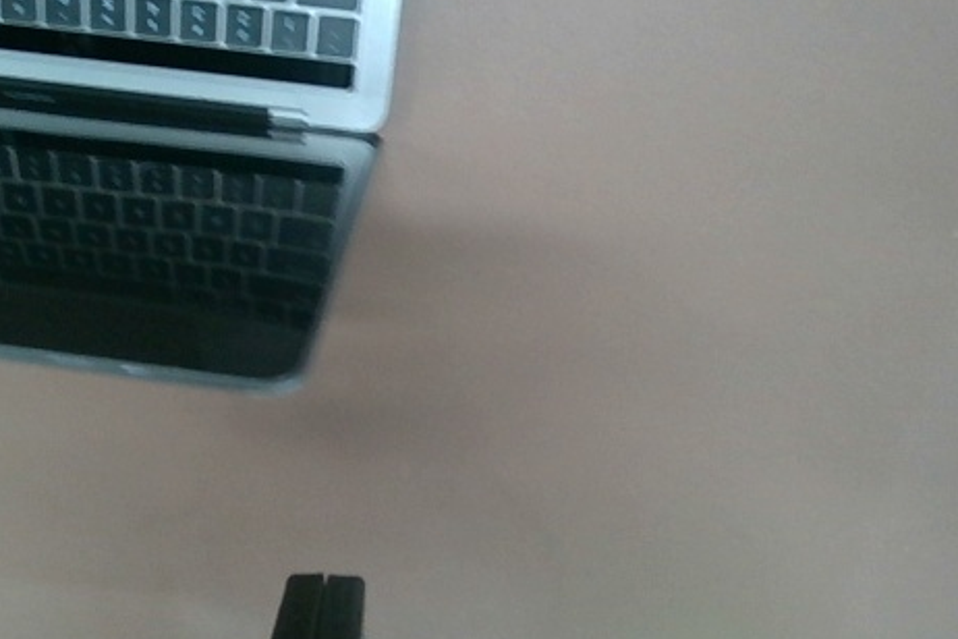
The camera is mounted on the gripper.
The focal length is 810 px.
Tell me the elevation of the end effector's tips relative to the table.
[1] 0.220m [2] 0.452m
[1]
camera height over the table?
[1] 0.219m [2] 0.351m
[2]
